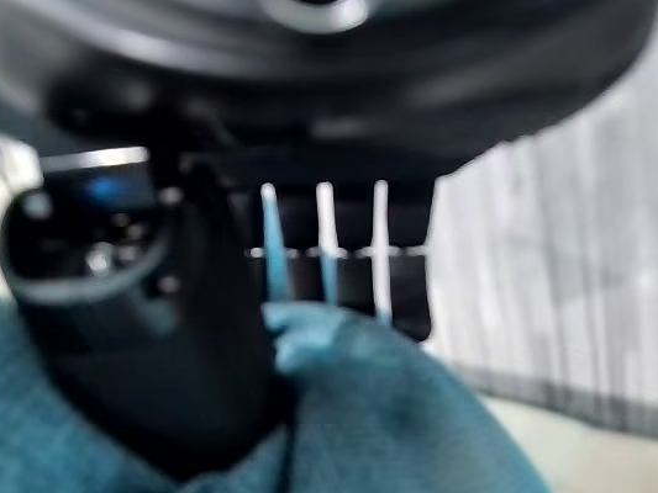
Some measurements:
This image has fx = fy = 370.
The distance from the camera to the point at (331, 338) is 9.1 cm.
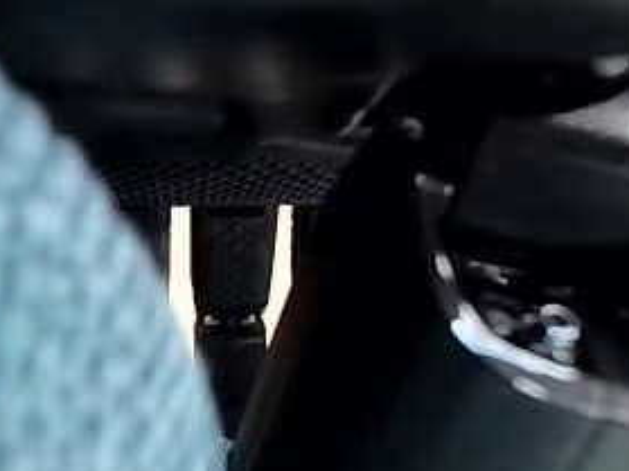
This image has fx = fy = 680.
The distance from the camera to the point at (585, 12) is 6.2 cm.
